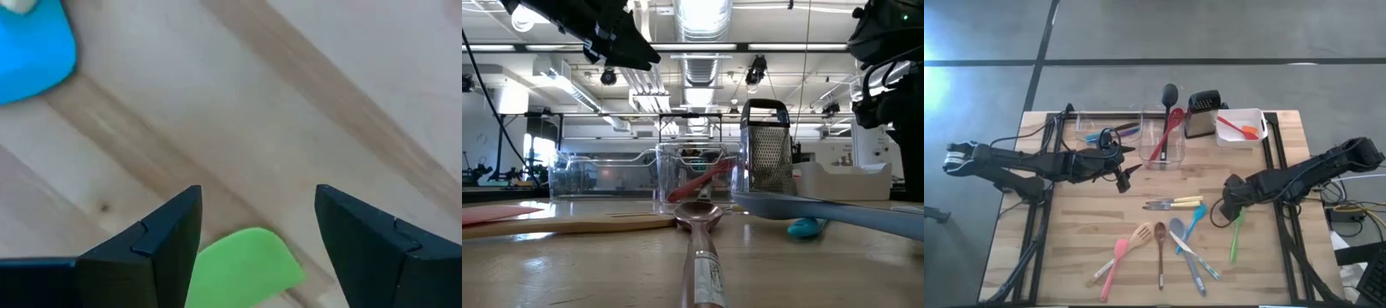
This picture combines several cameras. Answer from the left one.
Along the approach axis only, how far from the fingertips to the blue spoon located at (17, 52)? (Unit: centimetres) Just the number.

3.1

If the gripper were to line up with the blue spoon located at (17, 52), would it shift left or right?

left

